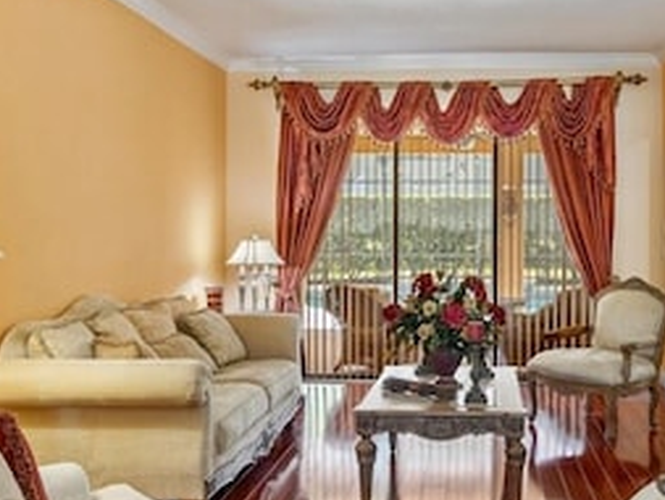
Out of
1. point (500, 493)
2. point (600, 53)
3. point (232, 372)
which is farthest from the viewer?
point (600, 53)

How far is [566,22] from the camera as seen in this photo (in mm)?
6030

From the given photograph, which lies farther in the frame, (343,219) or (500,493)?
(343,219)

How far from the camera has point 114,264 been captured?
5.40 m

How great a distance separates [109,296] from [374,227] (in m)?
3.12

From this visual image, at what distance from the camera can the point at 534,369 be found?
562 cm

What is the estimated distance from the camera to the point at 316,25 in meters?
6.32

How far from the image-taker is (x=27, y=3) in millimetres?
4465

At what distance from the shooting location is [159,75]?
610 cm

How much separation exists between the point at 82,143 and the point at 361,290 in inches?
134

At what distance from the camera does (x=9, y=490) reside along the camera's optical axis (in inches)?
89.9

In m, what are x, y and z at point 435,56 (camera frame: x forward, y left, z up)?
(7.23, -0.90, 1.66)

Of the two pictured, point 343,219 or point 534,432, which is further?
point 343,219

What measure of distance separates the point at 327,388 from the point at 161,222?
2128mm

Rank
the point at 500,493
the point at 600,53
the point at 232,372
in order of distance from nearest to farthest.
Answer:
the point at 500,493
the point at 232,372
the point at 600,53

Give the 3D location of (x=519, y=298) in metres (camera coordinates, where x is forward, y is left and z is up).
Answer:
(7.67, -1.72, -0.45)

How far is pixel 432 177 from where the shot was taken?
7.78m

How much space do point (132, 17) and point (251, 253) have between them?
2182 millimetres

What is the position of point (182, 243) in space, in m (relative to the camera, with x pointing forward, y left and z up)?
(6.60, 1.11, 0.05)

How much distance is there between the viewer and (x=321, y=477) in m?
4.74

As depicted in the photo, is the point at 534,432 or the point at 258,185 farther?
the point at 258,185

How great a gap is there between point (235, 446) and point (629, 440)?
2.60 m

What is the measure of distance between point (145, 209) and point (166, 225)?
39cm
